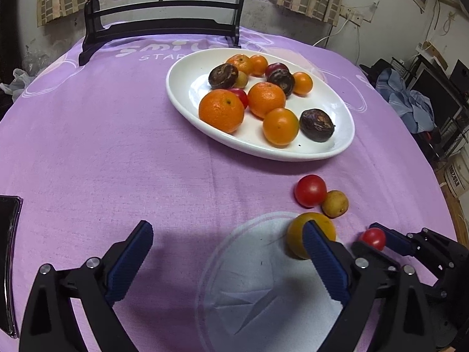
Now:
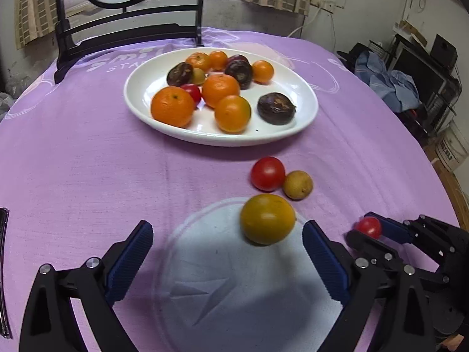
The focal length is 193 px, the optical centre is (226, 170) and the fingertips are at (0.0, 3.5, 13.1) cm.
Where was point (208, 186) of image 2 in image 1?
[255, 197]
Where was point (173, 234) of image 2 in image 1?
[220, 245]
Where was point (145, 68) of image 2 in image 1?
[185, 63]
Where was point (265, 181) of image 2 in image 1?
[309, 198]
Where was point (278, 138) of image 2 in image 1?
[322, 158]
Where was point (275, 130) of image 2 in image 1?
[318, 147]
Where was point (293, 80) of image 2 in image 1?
[332, 98]
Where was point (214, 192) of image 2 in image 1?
[261, 205]
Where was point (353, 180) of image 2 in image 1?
[377, 201]
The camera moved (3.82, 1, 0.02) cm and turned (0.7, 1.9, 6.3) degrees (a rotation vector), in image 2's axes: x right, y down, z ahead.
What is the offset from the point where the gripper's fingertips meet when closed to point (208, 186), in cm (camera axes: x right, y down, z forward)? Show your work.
In image 1: (255, 197)
Lens distortion: small
Corrected for the turn = (255, 197) rotated by (-0.7, -1.9, -6.3) degrees = (251, 196)
Shift in x = 251 - 208 = 43 px
Pixels from centre = 251 - 226 = 25 px
Depth = (focal length * move right - pixels from centre * move ahead) / shift = (193 * 3.82 - 25 * 0.02) / 43 = (737.26 - 0.5) / 43 = 736.76 / 43 = 17.1 cm
Right of the camera = (x - centre x) * depth / focal length = (208 - 226) * 17.1 / 193 = -1.6 cm
Down from the camera = (y - centre y) * depth / focal length = (186 - 170) * 17.1 / 193 = 1.4 cm
From the fingertips = (right, down, depth) - fingertips = (-1.6, 1.4, 17.1) - (0.0, 3.5, 13.1) = (-1.6, -2.1, 4.0) cm
Between the fingers? no
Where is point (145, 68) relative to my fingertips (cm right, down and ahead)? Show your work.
In image 1: (185, 63)
Lens distortion: too large to triangulate
Estimated depth ≈ 24.1 cm
Right of the camera ≈ -12.2 cm
Down from the camera ≈ -15.1 cm
From the fingertips = (right, down, depth) - fingertips = (-12.2, -15.1, 24.1) - (0.0, 3.5, 13.1) = (-12.2, -18.6, 11.0) cm
Between the fingers? no
